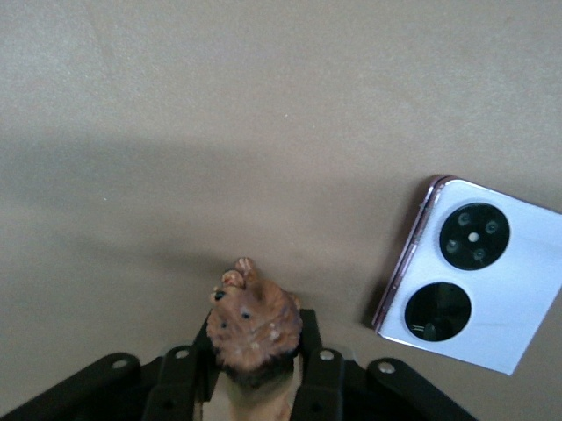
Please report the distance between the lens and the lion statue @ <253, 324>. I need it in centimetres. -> About 11.2 cm.
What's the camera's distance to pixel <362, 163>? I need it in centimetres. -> It's 16.0 cm away.
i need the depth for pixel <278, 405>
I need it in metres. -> 0.125 m from the camera.
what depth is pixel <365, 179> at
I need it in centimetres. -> Depth: 16.2 cm.
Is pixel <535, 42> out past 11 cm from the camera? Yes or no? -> Yes.
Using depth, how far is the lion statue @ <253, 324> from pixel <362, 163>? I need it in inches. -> ~3.6 in
